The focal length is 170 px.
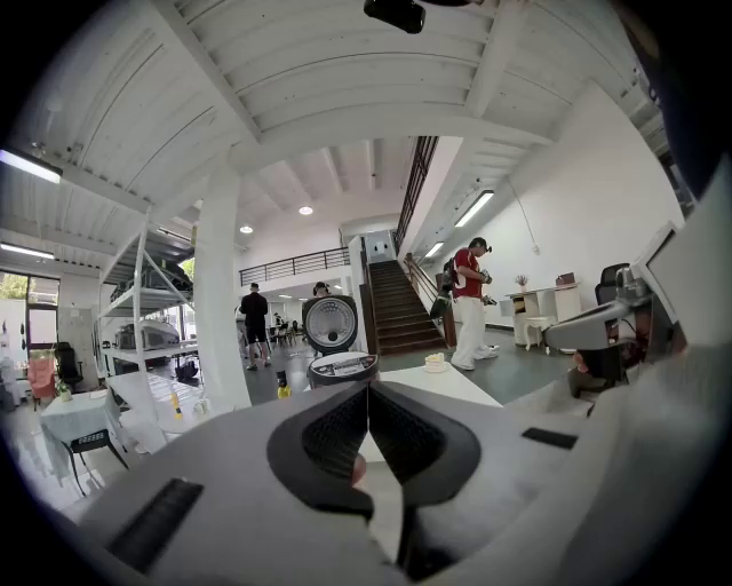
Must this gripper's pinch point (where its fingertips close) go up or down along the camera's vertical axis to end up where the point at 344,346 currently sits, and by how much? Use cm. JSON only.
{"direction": "down", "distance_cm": 20.4}

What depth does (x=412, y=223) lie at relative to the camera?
12.900ft

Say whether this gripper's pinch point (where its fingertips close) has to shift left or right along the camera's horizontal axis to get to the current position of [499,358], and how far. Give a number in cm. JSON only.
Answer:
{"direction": "right", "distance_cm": 169.0}

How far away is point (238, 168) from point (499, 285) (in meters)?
4.43

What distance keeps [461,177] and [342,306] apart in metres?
2.79

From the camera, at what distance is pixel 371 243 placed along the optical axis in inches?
280.12

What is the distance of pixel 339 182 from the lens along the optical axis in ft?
19.74

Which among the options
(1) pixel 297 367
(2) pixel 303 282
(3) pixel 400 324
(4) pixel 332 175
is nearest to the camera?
(1) pixel 297 367

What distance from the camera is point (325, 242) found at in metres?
6.99

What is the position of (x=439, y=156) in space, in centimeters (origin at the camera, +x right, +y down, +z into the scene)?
(99.1, -185.3, 185.5)

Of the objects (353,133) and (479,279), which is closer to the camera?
(353,133)

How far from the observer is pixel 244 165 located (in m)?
1.23

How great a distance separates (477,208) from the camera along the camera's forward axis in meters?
2.51

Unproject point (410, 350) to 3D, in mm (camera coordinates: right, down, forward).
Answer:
(761, 998, 2860)

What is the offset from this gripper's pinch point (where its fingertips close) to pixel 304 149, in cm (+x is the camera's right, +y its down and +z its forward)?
(-56.9, -137.4, 114.5)

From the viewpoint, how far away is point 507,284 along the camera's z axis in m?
2.72

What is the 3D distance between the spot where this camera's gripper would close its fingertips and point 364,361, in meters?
0.46

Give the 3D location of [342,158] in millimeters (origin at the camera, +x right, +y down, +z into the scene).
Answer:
(-805, -4607, 4964)

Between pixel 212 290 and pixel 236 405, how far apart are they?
35.59 inches

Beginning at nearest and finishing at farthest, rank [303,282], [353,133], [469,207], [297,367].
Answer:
[353,133] → [469,207] → [297,367] → [303,282]

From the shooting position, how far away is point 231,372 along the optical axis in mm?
1053

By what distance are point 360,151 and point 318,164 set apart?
4.885 feet

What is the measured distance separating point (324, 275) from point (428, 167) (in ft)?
17.55

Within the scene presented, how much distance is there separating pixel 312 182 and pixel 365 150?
2.30 m

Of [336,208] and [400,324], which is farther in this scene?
[336,208]

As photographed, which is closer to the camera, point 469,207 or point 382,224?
point 469,207

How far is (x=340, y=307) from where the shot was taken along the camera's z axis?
0.83 meters
